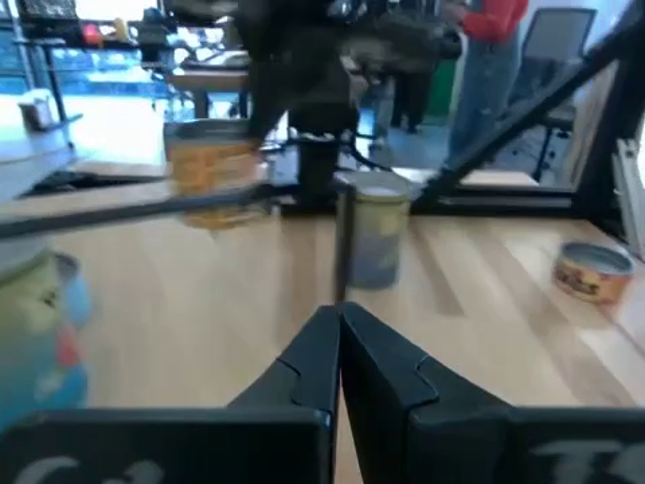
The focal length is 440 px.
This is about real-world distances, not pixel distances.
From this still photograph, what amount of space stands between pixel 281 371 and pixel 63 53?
4231mm

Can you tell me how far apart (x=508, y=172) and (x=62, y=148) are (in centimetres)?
336.6

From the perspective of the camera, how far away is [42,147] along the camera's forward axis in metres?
3.160

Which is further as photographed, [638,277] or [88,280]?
[638,277]

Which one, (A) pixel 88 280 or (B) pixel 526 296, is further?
(B) pixel 526 296

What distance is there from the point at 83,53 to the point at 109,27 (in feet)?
1.220

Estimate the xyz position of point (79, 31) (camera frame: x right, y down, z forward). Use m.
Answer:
(-1.848, -1.602, 3.195)

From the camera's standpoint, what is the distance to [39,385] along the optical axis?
0.194m

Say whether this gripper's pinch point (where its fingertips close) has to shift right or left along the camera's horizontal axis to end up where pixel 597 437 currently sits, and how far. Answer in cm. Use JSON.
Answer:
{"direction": "right", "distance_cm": 1.9}

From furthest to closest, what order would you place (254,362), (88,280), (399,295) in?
(399,295) → (88,280) → (254,362)

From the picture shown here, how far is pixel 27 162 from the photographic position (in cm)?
285.8

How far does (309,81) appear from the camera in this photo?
0.273m

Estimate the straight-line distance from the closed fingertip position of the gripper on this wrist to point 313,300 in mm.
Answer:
293

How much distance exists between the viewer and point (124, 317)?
0.962 feet

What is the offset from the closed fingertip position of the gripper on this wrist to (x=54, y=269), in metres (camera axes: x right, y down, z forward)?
(-0.126, -0.008, 0.082)

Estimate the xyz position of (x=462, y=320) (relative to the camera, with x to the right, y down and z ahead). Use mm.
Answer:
(122, 69, 387)

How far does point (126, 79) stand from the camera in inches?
138.46

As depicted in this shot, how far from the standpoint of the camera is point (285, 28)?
0.270m

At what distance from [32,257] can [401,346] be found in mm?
169

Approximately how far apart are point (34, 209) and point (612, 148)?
0.664 metres

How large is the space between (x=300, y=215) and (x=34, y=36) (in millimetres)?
3804

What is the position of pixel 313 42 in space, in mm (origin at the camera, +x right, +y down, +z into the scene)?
(-6, -123, 269)

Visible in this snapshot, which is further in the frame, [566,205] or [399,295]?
[566,205]

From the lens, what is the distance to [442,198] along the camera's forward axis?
57.9 centimetres

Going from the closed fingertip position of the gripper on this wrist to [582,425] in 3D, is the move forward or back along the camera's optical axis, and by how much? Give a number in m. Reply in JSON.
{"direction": "back", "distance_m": 0.073}

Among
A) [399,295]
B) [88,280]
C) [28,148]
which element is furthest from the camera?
[28,148]

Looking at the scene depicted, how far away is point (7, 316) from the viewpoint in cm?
17.3
